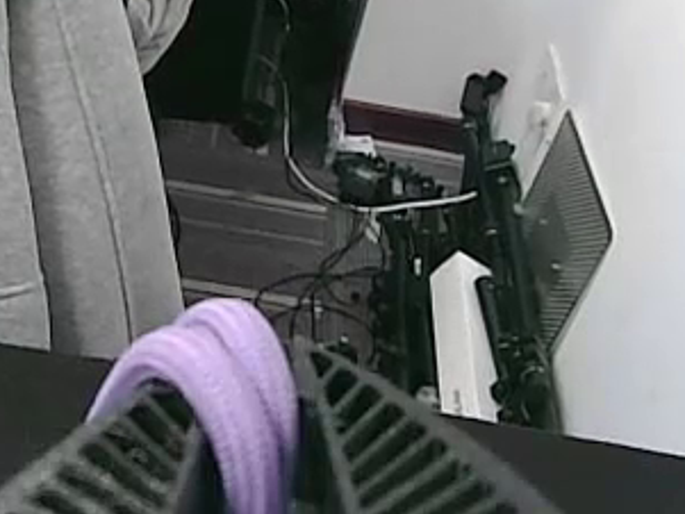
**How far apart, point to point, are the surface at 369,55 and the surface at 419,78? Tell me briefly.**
roughly 0.11m

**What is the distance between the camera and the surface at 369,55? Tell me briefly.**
That's 1.88m.

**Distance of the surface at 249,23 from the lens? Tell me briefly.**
1.66m from the camera.

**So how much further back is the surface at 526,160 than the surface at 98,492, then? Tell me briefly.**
1.54m more distance.

